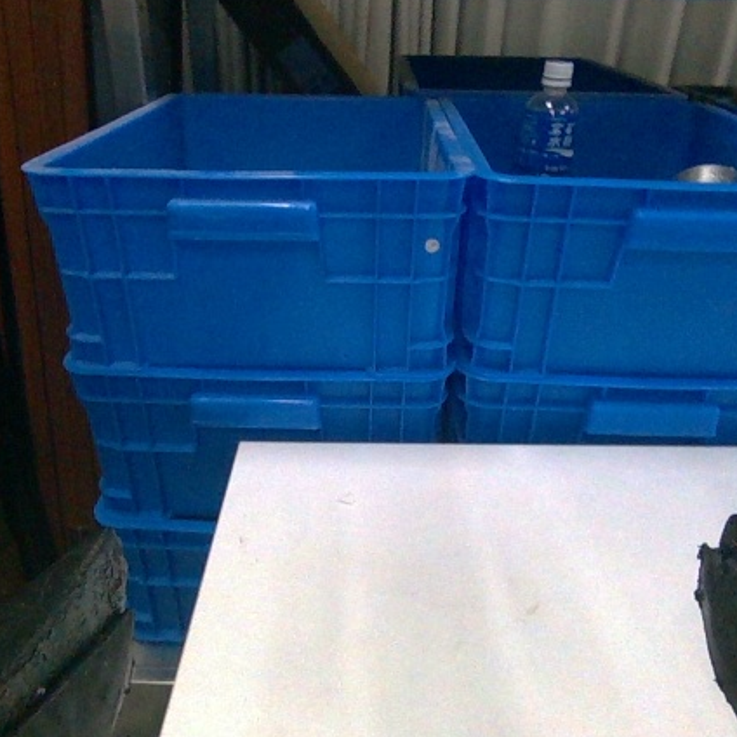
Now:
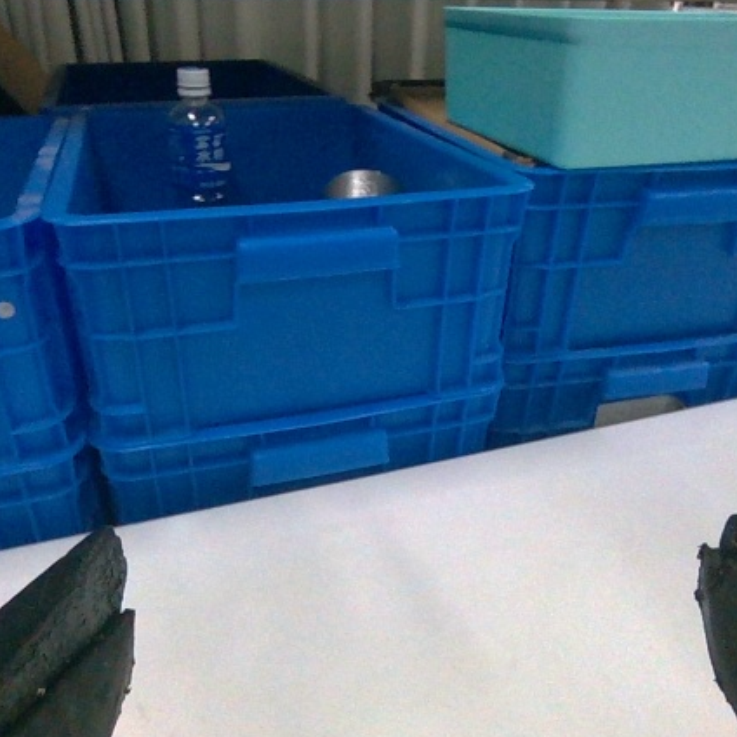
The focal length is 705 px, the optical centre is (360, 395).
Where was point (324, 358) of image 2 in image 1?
[678, 328]
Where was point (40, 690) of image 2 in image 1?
on the gripper
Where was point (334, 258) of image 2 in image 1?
[720, 235]
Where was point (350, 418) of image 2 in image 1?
[689, 387]
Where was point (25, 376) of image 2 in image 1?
[430, 302]
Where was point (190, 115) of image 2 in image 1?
[547, 104]
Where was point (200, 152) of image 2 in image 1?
[553, 137]
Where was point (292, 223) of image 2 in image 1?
[687, 199]
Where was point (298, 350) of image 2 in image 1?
[657, 316]
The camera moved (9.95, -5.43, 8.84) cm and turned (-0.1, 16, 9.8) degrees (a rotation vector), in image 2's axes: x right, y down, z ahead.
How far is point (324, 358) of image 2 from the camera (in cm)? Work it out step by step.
Match in image 1: (678, 328)
Lens distortion: small
Without the rotation = (678, 328) rotated by (0.1, -16, -9.8) degrees = (449, 299)
Parallax in x = 449 - 324 = 125 px
Pixels from centre = 449 - 360 = 89 px
Depth = (focal length × move right - pixels from centre × move ahead) / parallax = (705 × 9.95 - 89 × 8.84) / 125 = (7014.75 - 786.76) / 125 = 6227.99 / 125 = 49.8 cm
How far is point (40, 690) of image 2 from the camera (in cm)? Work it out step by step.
Match in image 1: it moves with the camera, so can't triangulate
Estimated depth ≈ 8.1 cm
